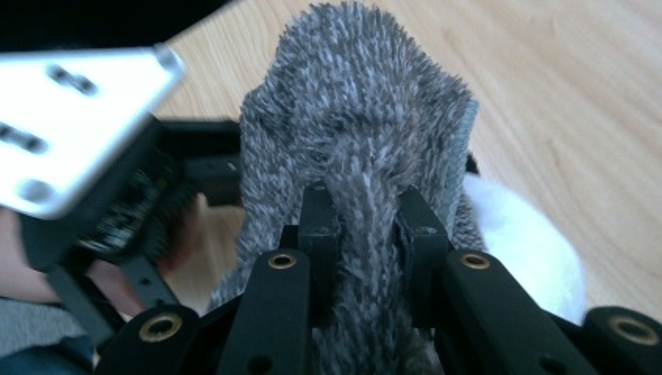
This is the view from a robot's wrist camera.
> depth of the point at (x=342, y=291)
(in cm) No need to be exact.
8 cm
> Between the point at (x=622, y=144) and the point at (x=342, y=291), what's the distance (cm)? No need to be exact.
22 cm
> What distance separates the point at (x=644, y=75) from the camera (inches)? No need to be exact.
9 in
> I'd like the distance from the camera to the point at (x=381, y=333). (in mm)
74 mm
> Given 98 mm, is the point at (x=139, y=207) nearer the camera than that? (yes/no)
no
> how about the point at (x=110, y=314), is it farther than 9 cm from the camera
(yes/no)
yes
